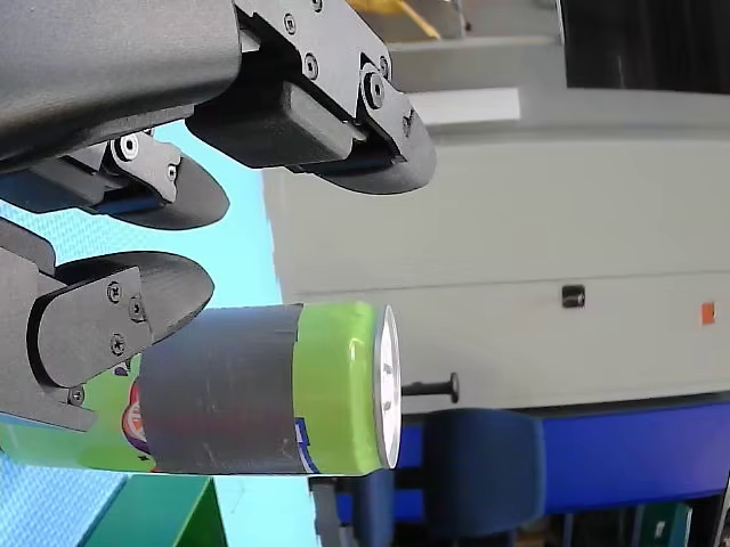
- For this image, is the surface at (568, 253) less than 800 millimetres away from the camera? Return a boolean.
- false
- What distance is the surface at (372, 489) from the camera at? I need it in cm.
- It's 174.3 centimetres away.
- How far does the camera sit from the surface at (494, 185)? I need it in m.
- I'd say 1.823 metres.
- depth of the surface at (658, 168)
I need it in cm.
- Somewhere near 170.3 centimetres.
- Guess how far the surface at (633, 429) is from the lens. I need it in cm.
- 242.6 centimetres, roughly.
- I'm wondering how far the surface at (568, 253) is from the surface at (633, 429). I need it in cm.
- The distance is about 92.5 centimetres.
